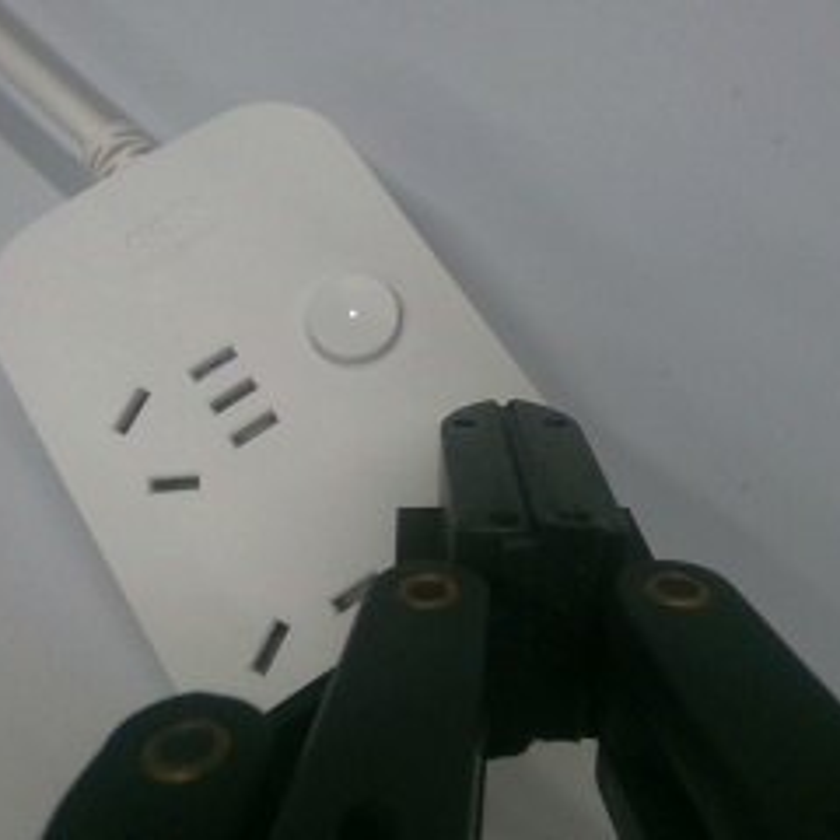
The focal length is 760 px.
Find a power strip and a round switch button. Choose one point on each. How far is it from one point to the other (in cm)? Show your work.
Power strip: at (131, 330), depth ≈ 12.0 cm
Round switch button: at (355, 320), depth ≈ 11.8 cm
Offset in the image plane ≈ 3.6 cm
Depth offset = 12.0 − 11.8 = 0.2 cm
Distance = √(offset in the image plane² + depth offset²) = √(3.6² + 0.2²) = 3.6 cm
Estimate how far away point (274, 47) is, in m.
0.172
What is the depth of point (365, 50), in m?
0.171
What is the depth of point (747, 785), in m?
0.047
